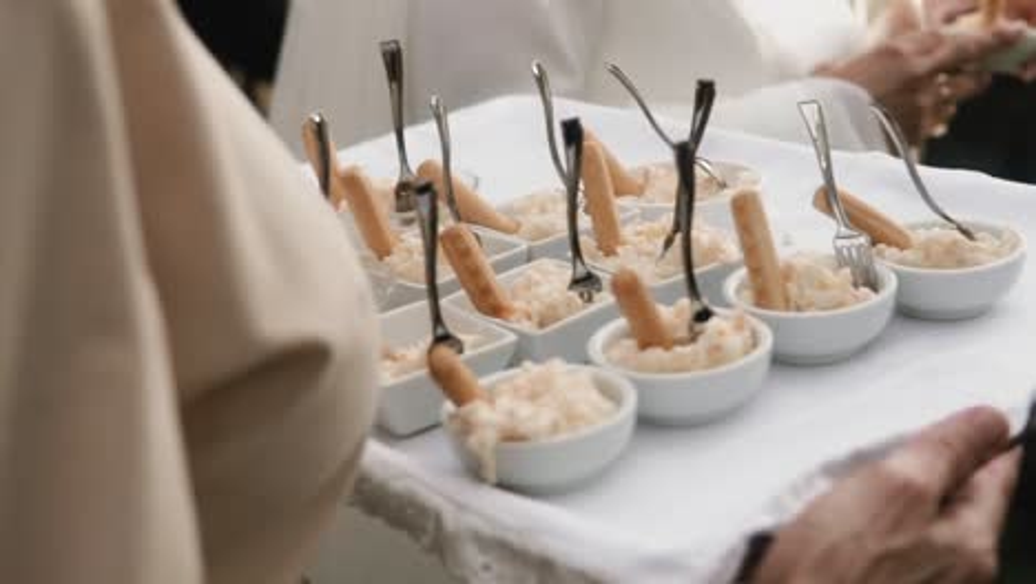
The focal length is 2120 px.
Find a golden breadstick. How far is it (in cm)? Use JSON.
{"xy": [758, 251], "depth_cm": 121.5}
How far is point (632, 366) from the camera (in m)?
1.154
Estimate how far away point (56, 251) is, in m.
0.823
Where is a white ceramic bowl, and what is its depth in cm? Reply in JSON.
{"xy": [561, 450], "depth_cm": 106.3}
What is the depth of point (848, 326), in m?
1.181
